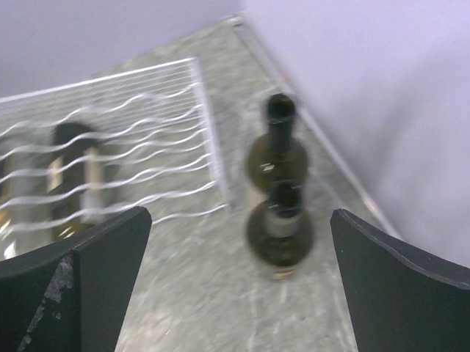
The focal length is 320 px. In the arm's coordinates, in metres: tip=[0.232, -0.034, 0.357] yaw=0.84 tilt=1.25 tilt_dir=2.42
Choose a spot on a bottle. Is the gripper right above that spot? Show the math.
Bottle: at (279, 226)
Spot straight below the gripper: (253, 275)
Offset right in the image ≈ 0.026 m
Offset up in the image ≈ 0.018 m
Image right, in the arm's axes = (cos(yaw), sin(yaw)) = (cos(0.84), sin(0.84)) = (0.667, 0.745)
Image up, in the arm's axes = (-sin(yaw), cos(yaw)) = (-0.745, 0.667)
Move = offset right × image right + offset up × image up = 0.026 × (0.667, 0.745) + 0.018 × (-0.745, 0.667) = (0.004, 0.031) m
New position = tip + move = (0.232, -0.034) + (0.004, 0.031) = (0.236, -0.003) m
Distance to move = √(0.004² + 0.031²) = 0.031 m
Lined up (within 0.02 m)? 0.031 ≥ 0.02, so no
